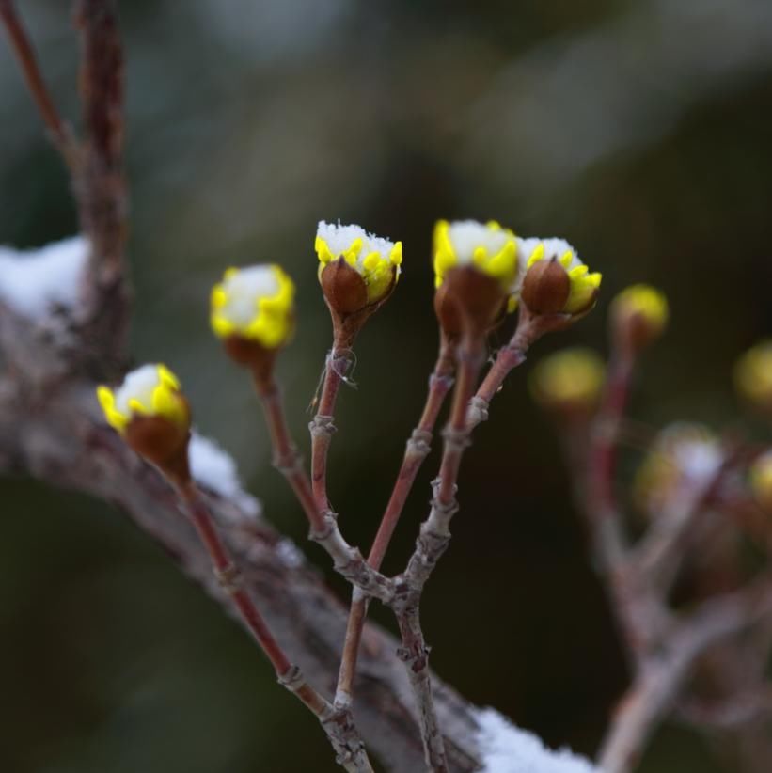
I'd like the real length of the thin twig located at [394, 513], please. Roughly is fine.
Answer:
32 millimetres.
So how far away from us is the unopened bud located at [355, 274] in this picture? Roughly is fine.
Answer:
119 millimetres.
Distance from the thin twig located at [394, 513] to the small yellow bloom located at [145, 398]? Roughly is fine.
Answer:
24 millimetres.
